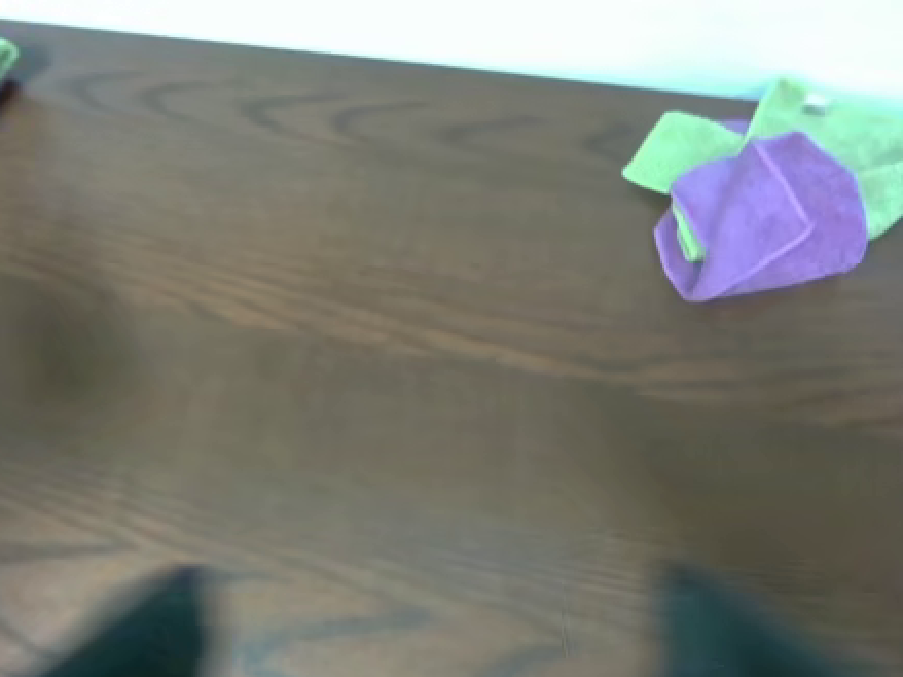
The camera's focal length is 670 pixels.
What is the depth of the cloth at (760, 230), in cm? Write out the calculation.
True size ~ 11.3 cm
Opposite edges: (744, 148), (772, 287)
Apparent size = sqrt((772 - 744)**2 + (287 - 148)**2) = 142 px
Depth = focal length * true size / apparent size = 670 * 11.3 / 142 = 53.3 cm
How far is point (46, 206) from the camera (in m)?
0.59
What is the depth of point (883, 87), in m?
0.61
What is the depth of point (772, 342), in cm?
49.0
